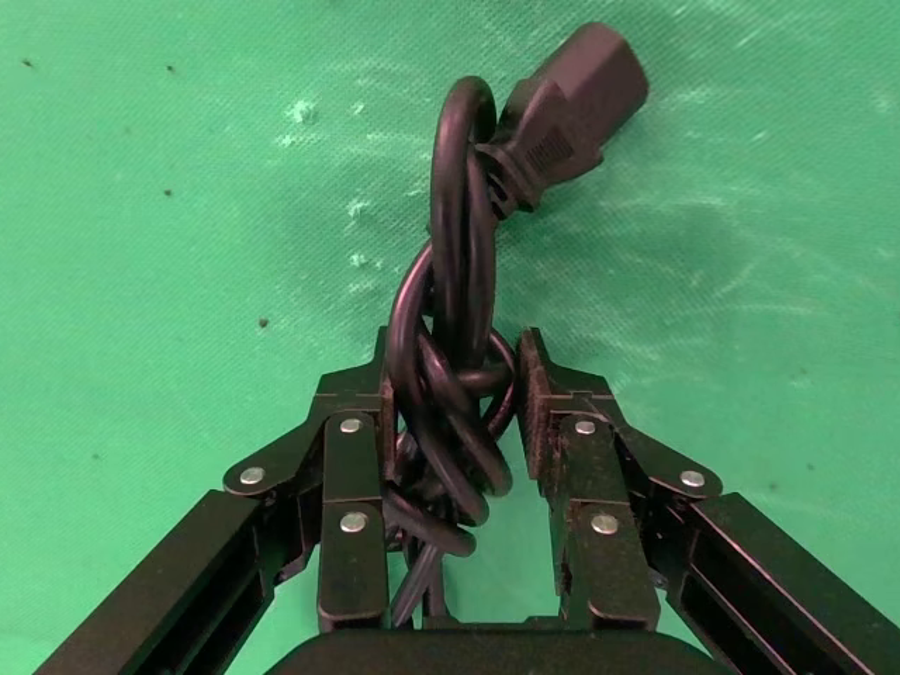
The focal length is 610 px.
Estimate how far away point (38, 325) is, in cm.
21.5
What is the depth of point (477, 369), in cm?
15.3
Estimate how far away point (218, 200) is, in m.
0.191
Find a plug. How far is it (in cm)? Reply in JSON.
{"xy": [582, 94], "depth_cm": 13.9}
